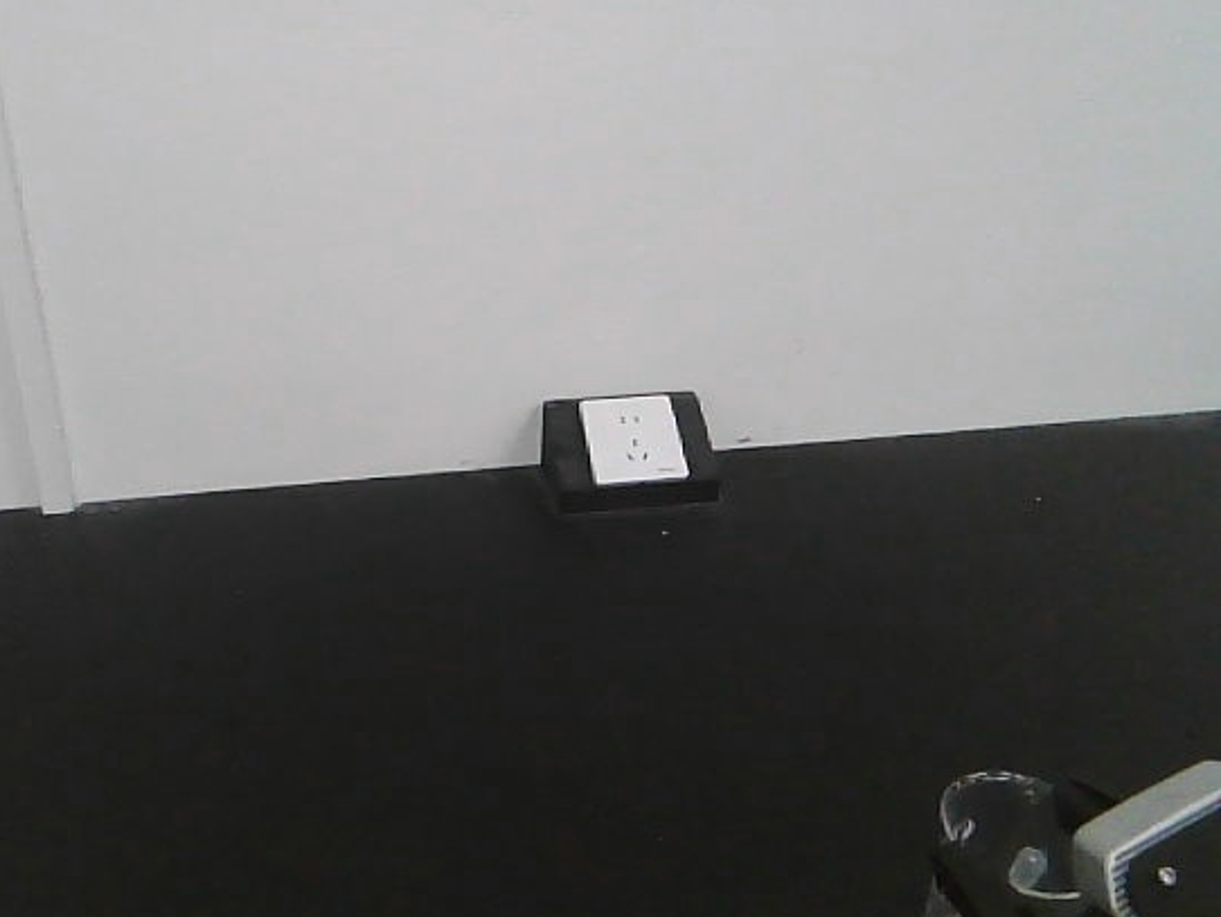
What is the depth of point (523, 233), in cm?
96.0
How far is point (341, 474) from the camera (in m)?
1.025
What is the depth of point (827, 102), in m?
0.960
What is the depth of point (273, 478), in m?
1.013
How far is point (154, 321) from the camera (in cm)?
93.8
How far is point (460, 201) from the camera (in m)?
0.940
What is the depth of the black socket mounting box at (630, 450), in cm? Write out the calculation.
Real size ≈ 10.7 cm
Edge pixels: (625, 394), (634, 507)
Size in the image = √((634 - 625)² + (507 - 394)²) = 113 px
Focal length ≈ 1110 px
Depth = focal length × real size / size in the image = 1110 × 10.7 / 113 = 105.1 cm
